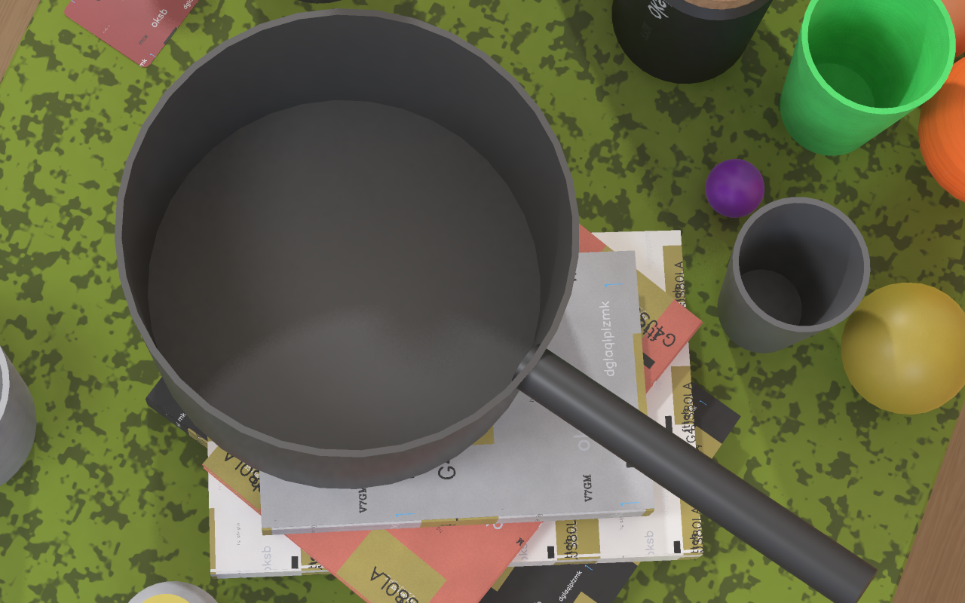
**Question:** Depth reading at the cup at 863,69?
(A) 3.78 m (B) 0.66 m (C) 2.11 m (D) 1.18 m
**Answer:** (D)

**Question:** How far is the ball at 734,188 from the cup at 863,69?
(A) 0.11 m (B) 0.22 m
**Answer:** (A)

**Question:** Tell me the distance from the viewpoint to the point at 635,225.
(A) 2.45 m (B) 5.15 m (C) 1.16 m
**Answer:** (C)

